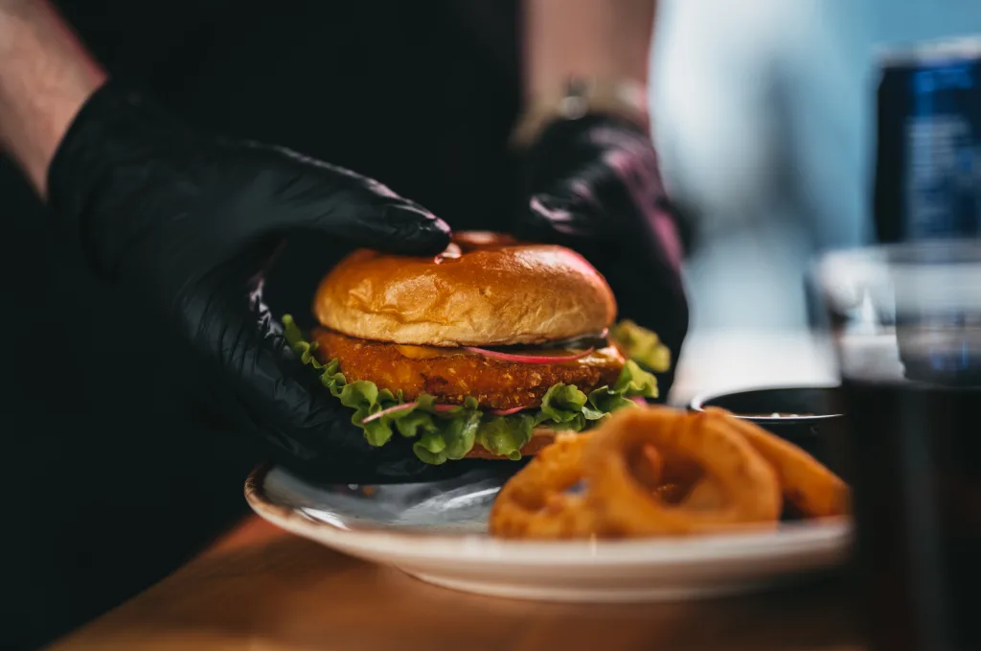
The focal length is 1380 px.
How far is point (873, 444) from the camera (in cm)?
37.8
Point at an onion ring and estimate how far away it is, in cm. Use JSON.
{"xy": [691, 445], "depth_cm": 42.7}
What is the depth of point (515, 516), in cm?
43.9
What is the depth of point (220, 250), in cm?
56.8
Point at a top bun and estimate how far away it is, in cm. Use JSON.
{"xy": [466, 293], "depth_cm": 55.3}
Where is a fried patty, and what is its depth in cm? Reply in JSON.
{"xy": [463, 372], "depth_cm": 55.7}
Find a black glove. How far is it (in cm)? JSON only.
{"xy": [222, 257], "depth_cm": 56.8}
